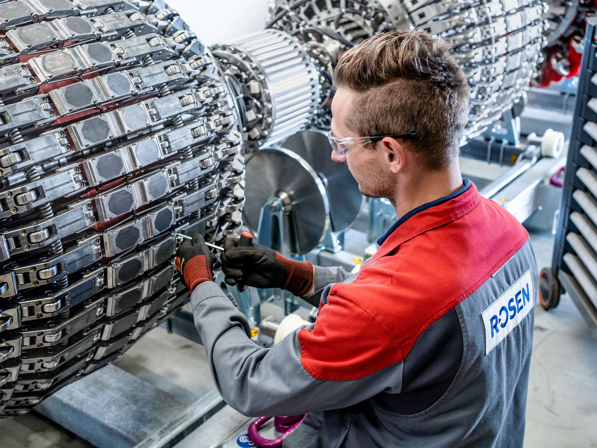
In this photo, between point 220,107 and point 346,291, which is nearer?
point 346,291

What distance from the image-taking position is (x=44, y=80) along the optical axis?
3.95 feet

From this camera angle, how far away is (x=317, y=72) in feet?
7.03

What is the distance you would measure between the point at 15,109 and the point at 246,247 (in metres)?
0.70

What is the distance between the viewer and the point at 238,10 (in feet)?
8.84

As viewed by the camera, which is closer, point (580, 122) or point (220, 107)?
point (220, 107)

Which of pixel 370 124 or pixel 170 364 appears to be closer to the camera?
pixel 370 124

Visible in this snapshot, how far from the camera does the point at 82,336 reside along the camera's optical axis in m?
1.43

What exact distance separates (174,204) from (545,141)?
110 inches

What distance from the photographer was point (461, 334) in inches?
43.3

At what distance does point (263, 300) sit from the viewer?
259cm

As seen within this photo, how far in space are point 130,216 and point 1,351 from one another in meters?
0.40

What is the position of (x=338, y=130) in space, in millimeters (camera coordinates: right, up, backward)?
(86, 202, -1266)

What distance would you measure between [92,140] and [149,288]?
444 millimetres

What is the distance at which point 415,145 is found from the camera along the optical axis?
3.83 feet

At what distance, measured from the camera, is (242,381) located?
3.92ft

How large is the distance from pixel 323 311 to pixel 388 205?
200cm

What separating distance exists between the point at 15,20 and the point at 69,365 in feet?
2.70

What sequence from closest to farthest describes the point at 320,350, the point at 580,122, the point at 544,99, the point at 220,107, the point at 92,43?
1. the point at 320,350
2. the point at 92,43
3. the point at 220,107
4. the point at 580,122
5. the point at 544,99

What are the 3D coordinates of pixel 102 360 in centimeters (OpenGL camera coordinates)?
(-54, -38, -161)

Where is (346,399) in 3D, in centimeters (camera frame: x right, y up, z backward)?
(9, -34, -115)

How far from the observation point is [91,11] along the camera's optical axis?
137 cm

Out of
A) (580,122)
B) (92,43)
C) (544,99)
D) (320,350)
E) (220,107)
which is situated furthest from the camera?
(544,99)
